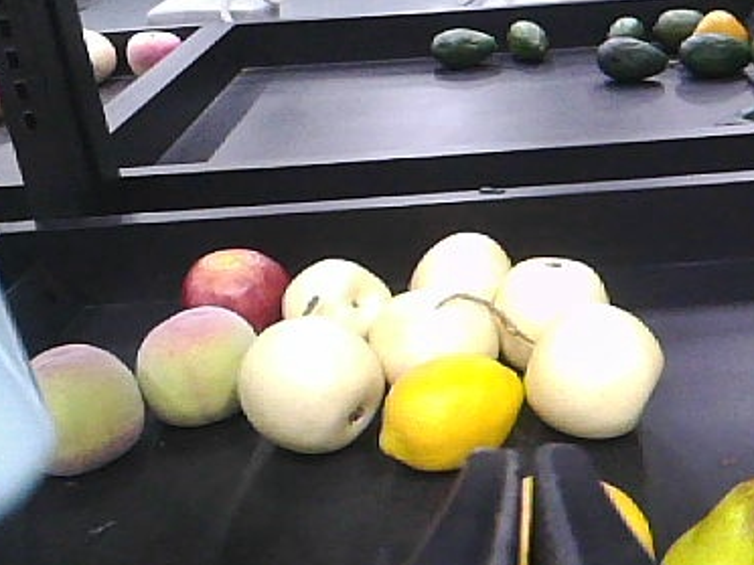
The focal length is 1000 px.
Operator: What does the lemon at (453, 406) measure across, in cm?
Robot: 7.9
